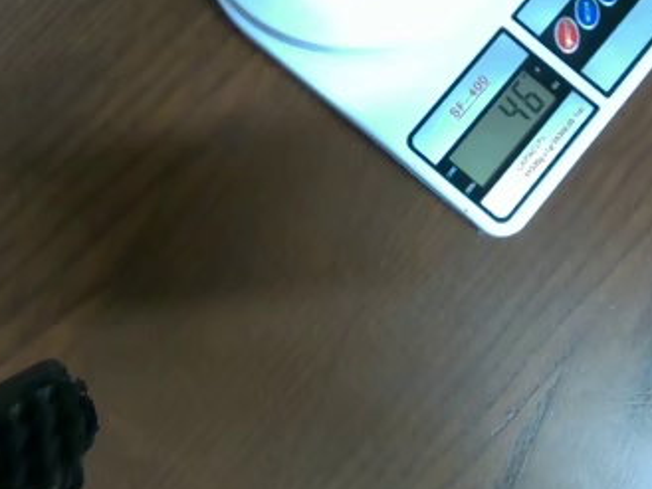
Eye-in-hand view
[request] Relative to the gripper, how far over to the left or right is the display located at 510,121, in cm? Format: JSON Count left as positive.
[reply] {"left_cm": -5.5}
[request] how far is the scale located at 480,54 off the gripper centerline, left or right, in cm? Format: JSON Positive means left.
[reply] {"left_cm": -4.2}
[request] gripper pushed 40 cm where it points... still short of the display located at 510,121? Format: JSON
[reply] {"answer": false}
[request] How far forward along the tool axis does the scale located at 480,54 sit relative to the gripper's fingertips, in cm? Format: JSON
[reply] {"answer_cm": 20.3}
